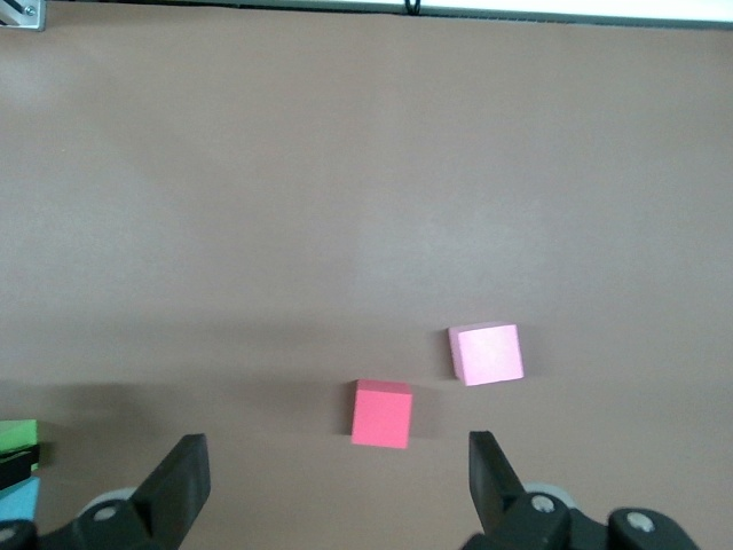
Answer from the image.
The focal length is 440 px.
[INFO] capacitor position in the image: Not visible.
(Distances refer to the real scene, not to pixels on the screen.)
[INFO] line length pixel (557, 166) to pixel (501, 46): 0.16 meters.
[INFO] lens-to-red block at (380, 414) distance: 0.48 meters.
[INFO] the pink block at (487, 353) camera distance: 0.48 meters.
